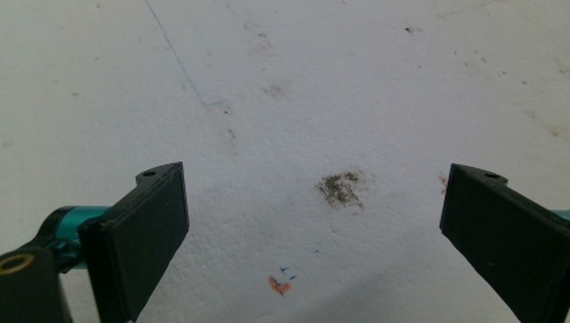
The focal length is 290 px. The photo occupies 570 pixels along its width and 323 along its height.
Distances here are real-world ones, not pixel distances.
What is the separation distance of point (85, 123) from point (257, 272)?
0.121 metres

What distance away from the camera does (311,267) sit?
12.5 cm

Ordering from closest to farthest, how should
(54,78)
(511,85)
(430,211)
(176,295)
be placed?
1. (176,295)
2. (430,211)
3. (54,78)
4. (511,85)

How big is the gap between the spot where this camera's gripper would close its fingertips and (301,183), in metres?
0.033

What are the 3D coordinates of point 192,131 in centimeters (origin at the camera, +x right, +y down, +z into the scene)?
(-5.0, -1.6, 15.8)

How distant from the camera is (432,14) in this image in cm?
24.4

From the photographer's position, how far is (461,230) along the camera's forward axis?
3.56 inches

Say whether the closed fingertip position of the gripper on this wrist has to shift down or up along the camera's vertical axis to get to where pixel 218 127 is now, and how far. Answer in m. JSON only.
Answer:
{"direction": "up", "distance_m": 0.026}

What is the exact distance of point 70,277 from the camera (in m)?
0.097

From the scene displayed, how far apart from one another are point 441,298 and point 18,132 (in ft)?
0.714

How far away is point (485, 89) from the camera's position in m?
0.197

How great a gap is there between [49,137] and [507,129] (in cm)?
26.0

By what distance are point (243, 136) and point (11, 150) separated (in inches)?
4.50

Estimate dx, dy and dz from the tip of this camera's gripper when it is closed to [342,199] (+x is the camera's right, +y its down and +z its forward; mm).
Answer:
(18, 11, 30)

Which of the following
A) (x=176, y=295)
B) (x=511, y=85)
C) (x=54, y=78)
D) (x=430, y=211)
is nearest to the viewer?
(x=176, y=295)

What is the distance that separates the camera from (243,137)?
159 millimetres

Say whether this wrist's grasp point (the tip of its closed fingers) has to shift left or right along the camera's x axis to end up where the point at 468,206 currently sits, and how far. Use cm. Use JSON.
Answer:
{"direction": "right", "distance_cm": 4.6}

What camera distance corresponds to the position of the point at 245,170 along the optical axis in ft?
0.485

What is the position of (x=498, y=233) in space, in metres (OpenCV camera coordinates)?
(0.056, 0.019, 0.076)

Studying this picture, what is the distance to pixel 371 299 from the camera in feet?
0.393

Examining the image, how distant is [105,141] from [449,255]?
177 mm

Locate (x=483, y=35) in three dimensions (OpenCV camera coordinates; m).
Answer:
(0.159, -0.101, 0.233)

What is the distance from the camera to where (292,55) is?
199 millimetres

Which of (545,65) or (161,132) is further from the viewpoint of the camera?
(545,65)

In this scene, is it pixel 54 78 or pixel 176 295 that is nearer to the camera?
pixel 176 295

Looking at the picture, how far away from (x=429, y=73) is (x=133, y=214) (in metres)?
0.204

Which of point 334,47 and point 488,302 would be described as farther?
point 334,47
